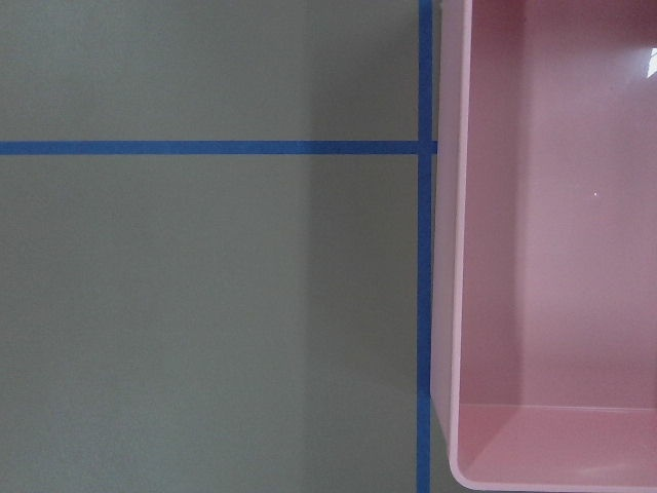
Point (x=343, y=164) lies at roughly 34.9 centimeters from the camera.
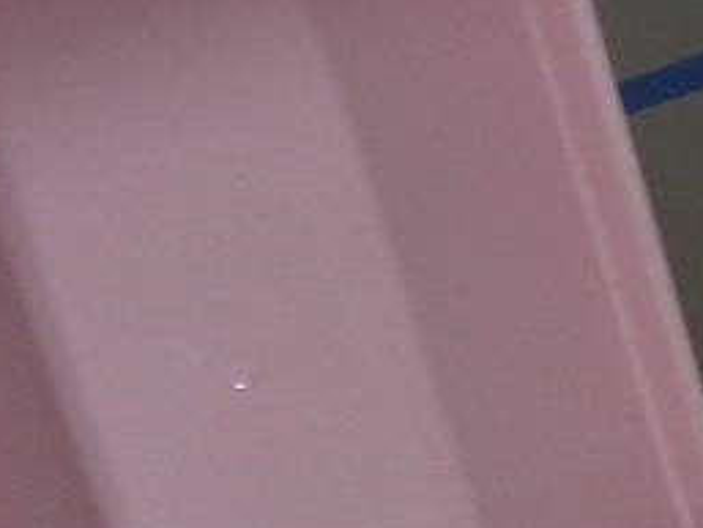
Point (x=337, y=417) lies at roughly 38.8 centimeters from the camera.
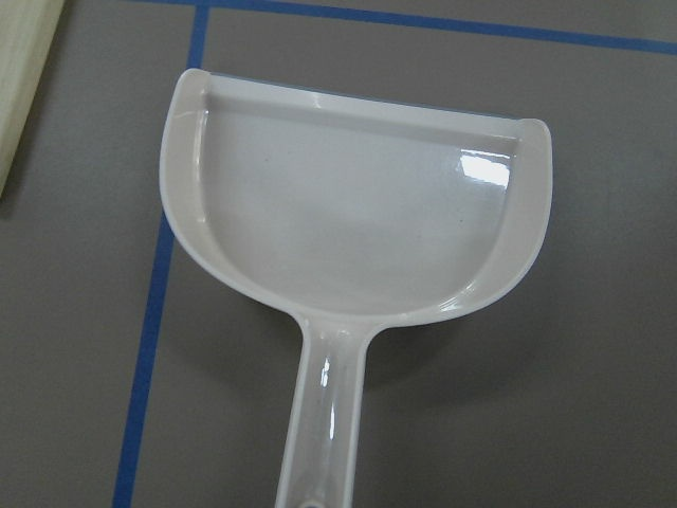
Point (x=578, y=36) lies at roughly 35.8 centimeters from the camera.
